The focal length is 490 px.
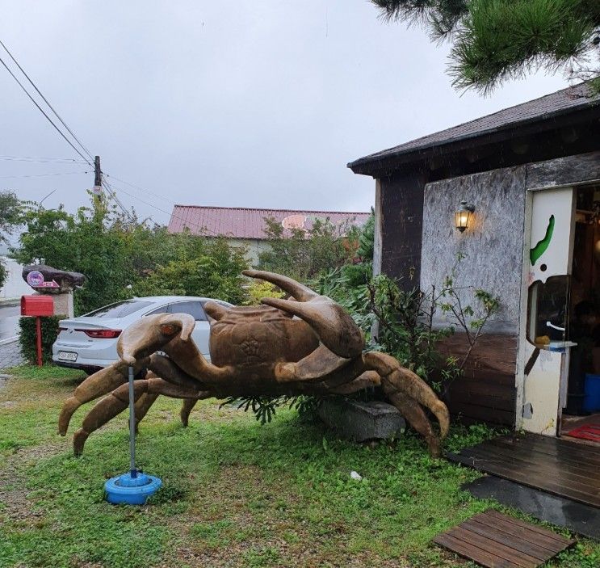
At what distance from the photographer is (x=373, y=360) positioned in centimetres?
447

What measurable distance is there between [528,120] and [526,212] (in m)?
0.92

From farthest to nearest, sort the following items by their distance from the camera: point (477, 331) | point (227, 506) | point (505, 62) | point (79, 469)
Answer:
1. point (477, 331)
2. point (79, 469)
3. point (227, 506)
4. point (505, 62)

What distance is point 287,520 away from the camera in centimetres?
355

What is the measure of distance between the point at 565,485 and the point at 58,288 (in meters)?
9.83

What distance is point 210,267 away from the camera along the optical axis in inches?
548

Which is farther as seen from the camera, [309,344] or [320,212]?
[320,212]

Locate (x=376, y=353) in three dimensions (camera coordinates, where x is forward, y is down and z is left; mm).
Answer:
(4539, 644, -711)

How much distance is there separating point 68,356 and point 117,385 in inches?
159

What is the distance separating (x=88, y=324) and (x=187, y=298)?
5.70ft

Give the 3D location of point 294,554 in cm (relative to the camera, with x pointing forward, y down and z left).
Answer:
(310, 171, 4)

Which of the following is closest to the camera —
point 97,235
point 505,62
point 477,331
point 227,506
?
point 505,62

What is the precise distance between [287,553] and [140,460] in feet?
7.05

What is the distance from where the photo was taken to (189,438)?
5547 mm

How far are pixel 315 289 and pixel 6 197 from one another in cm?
3280

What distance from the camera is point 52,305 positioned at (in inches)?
384

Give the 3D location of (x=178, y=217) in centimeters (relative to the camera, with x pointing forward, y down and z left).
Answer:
(2681, -363, 663)

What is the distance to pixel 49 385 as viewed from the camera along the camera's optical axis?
843cm

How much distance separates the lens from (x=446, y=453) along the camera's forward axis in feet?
15.1

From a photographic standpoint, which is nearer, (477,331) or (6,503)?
(6,503)

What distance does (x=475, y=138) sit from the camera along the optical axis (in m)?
5.26

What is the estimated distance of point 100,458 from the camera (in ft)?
15.7

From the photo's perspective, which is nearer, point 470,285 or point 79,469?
point 79,469
